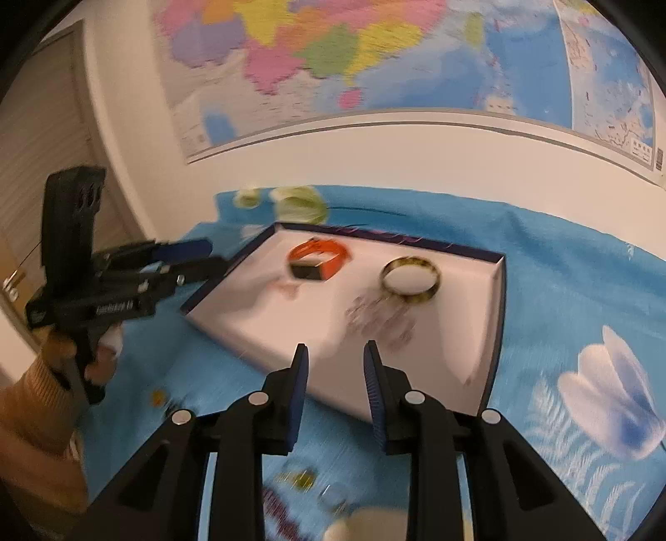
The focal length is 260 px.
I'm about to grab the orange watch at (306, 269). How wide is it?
6.7 centimeters.
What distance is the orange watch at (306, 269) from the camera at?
27.1 centimeters.
